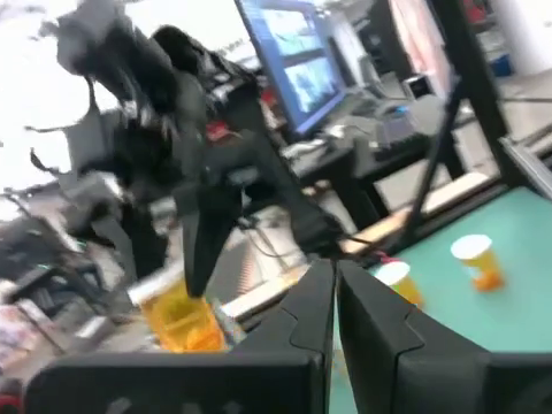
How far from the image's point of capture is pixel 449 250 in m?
0.595

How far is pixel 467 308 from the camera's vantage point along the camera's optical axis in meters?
0.464

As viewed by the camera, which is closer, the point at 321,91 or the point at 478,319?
the point at 478,319

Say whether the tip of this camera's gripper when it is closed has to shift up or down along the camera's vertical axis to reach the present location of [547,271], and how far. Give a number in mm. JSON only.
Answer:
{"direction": "down", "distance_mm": 61}

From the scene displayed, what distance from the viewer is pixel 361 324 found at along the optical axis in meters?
0.074

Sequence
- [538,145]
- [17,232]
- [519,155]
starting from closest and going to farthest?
[519,155]
[538,145]
[17,232]

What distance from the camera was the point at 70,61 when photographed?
26.8cm

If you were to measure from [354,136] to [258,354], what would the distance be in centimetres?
132.8

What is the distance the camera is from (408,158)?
1010 mm

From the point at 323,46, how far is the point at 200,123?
3.795 ft

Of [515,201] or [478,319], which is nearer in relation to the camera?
[478,319]

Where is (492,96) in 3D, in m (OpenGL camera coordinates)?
(0.358, 0.183, -0.589)

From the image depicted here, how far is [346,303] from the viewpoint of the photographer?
0.085m

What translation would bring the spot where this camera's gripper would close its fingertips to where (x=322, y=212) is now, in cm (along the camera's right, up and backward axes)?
(6.9, 1.1, -57.2)

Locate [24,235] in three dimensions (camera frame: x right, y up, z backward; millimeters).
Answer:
(-2374, -268, -3664)

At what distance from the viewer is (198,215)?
0.269 metres

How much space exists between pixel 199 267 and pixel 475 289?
1.300 feet

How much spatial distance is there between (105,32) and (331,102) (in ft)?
3.646

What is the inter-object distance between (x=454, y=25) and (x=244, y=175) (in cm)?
49.7

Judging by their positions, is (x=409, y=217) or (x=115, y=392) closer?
(x=115, y=392)

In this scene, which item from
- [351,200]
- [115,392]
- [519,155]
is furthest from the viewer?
[351,200]

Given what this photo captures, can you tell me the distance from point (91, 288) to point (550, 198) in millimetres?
3935

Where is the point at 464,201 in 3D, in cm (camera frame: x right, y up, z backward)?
(35.6, 1.0, -68.1)

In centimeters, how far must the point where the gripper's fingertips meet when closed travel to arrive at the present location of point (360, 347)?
3.4

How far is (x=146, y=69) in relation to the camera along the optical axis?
0.995 ft

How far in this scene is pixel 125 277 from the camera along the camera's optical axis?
288mm

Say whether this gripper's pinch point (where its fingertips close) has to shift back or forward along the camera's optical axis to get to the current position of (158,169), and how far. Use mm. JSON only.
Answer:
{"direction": "forward", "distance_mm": 183}
